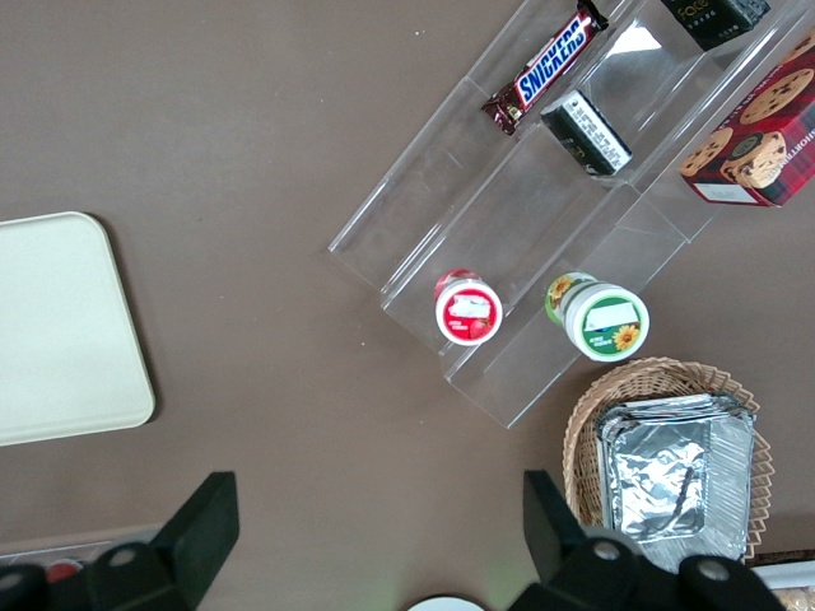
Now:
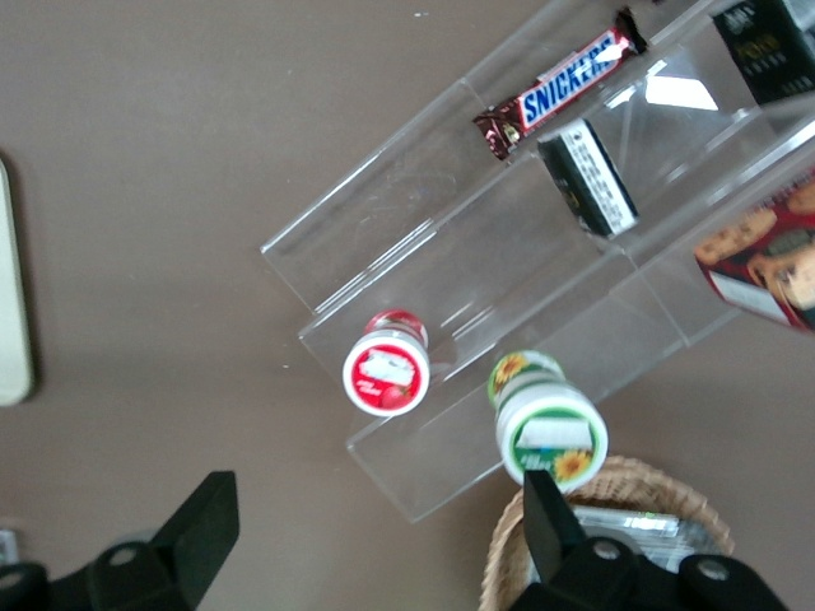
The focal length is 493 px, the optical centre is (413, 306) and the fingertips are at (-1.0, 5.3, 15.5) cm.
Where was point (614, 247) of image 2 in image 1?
[618, 181]
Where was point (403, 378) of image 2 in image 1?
[483, 312]
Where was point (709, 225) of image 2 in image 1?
[686, 149]
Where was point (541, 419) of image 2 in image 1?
[598, 308]
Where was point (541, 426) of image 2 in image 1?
[599, 313]
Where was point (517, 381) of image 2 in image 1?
[571, 291]
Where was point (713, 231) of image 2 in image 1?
[690, 152]
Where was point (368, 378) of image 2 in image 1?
[457, 318]
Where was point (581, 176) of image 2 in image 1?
[583, 132]
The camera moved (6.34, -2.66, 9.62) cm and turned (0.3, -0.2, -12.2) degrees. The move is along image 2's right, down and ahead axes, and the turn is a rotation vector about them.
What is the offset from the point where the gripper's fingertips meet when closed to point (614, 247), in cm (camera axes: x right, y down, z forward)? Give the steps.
Same point in image 1: (618, 181)
Lens distortion: small, but the shift is too small to rely on once the turn is undone
Depth ~ 32.0 cm
Right of the camera = (x - centre x) * depth / focal length = (614 - 413) * 32.0 / 493 = 13.0 cm
Down from the camera = (y - centre y) * depth / focal length = (247 - 306) * 32.0 / 493 = -3.8 cm
Offset = (right, down, depth) - fingertips = (13.0, -3.8, 32.0) - (-1.0, 5.3, 15.5) = (14.0, -9.1, 16.5) cm
Would closing now pinch that exact spot? no
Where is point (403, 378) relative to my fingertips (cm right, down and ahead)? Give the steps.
Same point in image 1: (483, 312)
Lens distortion: small
Without the rotation = (483, 312) rotated by (-0.3, 0.2, 12.2) degrees = (482, 329)
Disparity in x = 482 - 403 = 79 px
Pixels from centre = 482 - 413 = 69 px
Depth = (focal length * move right - pixels from centre * move ahead) / disparity = (493 * 6.34 - 69 * 9.62) / 79 = (3125.62 - 663.78) / 79 = 2461.84 / 79 = 31.2 cm
Right of the camera = (x - centre x) * depth / focal length = (403 - 413) * 31.2 / 493 = -0.6 cm
Down from the camera = (y - centre y) * depth / focal length = (378 - 306) * 31.2 / 493 = 4.6 cm
Offset = (right, down, depth) - fingertips = (-0.6, 4.6, 31.2) - (-1.0, 5.3, 15.5) = (0.4, -0.7, 15.7) cm
Would closing now pinch that exact spot? no
